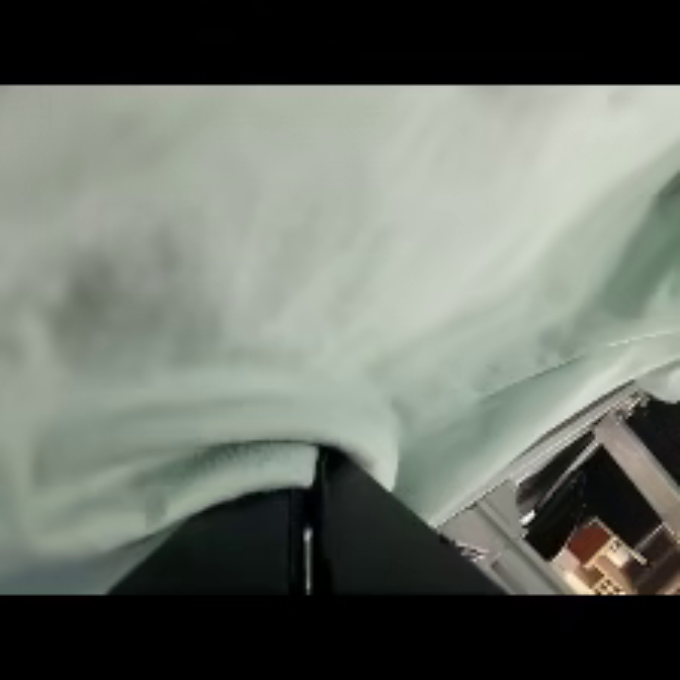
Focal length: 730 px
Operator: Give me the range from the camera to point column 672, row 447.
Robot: The depth at point column 672, row 447 is 19.9 inches.
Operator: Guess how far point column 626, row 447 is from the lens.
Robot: In this image, the depth of point column 626, row 447 is roughly 19.3 inches.
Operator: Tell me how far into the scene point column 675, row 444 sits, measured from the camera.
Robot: From where the picture was taken, point column 675, row 444 is about 20.0 inches away.
